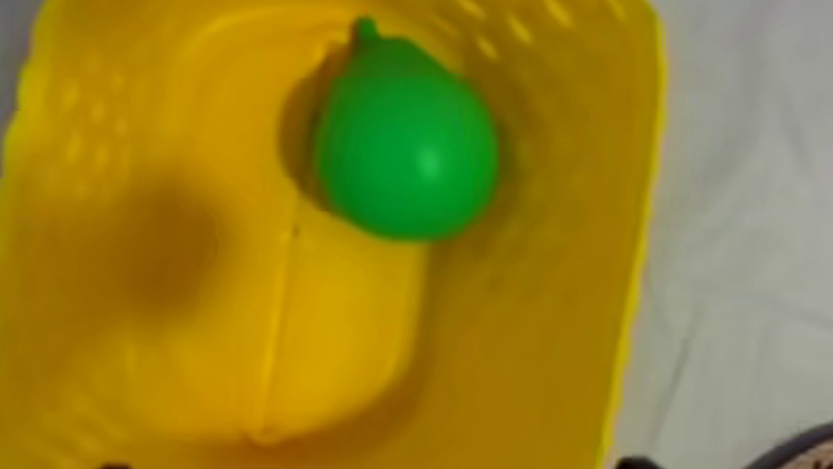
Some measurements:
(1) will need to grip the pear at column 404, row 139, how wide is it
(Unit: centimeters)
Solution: 6.4
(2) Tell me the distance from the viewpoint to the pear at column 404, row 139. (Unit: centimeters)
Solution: 26.3
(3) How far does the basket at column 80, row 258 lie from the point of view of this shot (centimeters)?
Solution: 26.7
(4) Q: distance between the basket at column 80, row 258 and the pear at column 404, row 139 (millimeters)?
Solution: 118
